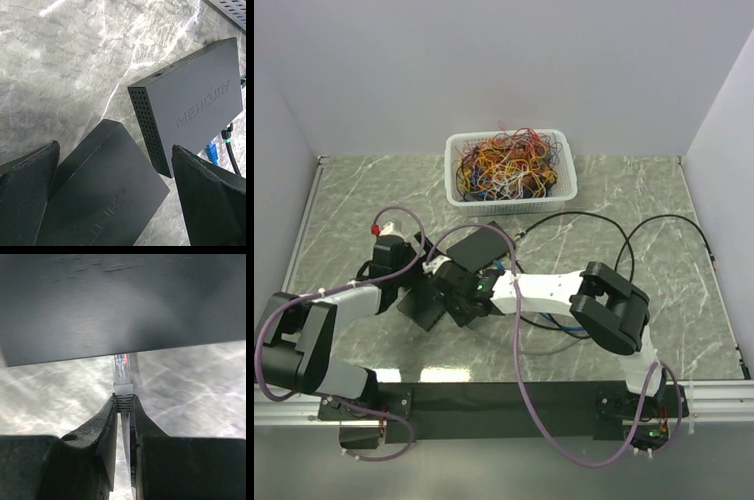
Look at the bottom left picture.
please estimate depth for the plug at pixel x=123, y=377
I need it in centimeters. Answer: 13.7
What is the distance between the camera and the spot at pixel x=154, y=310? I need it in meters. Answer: 0.105
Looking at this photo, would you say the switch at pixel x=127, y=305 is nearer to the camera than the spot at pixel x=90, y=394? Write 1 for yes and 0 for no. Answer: 1
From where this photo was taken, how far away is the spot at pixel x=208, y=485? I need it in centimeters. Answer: 2.9
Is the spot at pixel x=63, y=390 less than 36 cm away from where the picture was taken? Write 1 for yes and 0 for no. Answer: 1
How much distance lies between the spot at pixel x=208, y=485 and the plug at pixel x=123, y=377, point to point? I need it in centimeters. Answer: 11.1
